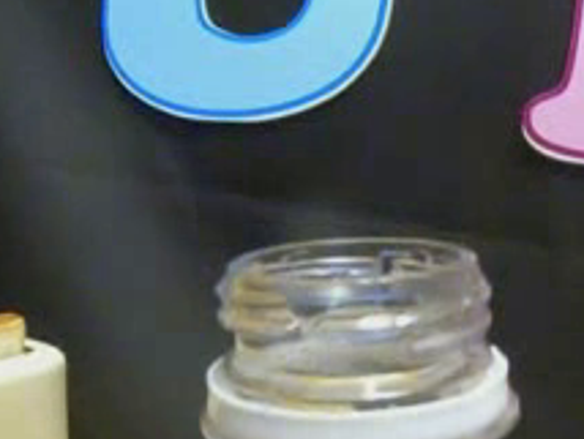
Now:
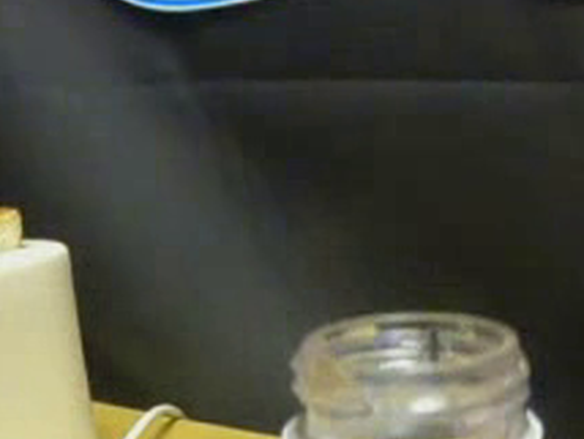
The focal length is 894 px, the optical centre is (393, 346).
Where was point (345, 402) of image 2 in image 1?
moved
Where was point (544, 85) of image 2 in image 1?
[516, 245]
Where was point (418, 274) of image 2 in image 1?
hidden
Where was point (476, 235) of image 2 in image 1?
hidden
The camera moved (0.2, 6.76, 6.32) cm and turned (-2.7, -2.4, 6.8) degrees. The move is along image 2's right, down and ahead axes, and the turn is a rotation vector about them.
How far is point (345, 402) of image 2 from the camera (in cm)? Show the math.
Match in image 1: it moved, so can't triangulate
Depth by eye ~ 9.7 cm
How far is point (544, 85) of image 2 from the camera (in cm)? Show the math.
Match in image 1: (516, 245)
Lens distortion: too large to triangulate
Depth by eye ~ 52.9 cm
